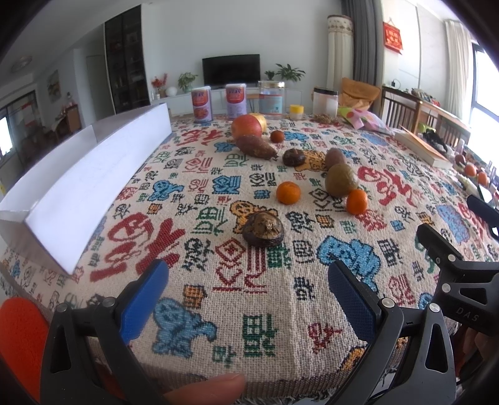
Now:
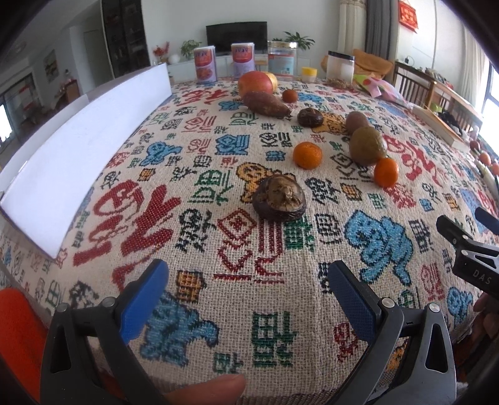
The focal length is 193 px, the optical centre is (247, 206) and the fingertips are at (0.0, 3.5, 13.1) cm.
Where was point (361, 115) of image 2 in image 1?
[338, 151]
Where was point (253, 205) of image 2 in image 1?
[242, 235]
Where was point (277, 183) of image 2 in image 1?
[260, 218]
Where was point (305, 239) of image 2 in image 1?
[284, 260]
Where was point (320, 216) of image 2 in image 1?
[297, 242]
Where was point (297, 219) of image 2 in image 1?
[277, 245]
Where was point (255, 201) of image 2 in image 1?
[244, 232]
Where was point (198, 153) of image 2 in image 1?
[197, 192]
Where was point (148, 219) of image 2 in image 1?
[159, 246]
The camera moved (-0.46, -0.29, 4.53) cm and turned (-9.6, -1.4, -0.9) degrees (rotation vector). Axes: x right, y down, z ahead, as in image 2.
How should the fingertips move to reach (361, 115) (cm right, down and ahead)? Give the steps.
Same point in image 1: (338, 151)
Lens distortion: too large to triangulate
Estimated depth ≈ 22.4 cm
Right of the camera ≈ 16.8 cm
Down from the camera ≈ -13.5 cm
From the fingertips = (right, down, depth) − fingertips = (16.8, -13.5, 22.4) − (0.0, 3.5, 13.1) = (16.8, -17.0, 9.3) cm
Between the fingers? no
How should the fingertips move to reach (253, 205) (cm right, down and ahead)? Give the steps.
Same point in image 1: (242, 235)
Lens distortion: small
With the camera's turn undone = (242, 235) rotated by (9.6, 1.4, 0.9) degrees = (247, 202)
Disparity in x = 247 − 253 = -6 px, too small to triangulate
Estimated depth ≈ 15.5 cm
Right of the camera = (x − centre x) × depth ÷ focal length = (253 − 247) × 15.5 ÷ 193 = 0.5 cm
Down from the camera = (y − centre y) × depth ÷ focal length = (205 − 206) × 15.5 ÷ 193 = -0.1 cm
From the fingertips = (right, down, depth) − fingertips = (0.5, -0.1, 15.5) − (0.0, 3.5, 13.1) = (0.5, -3.6, 2.4) cm
Between the fingers? no
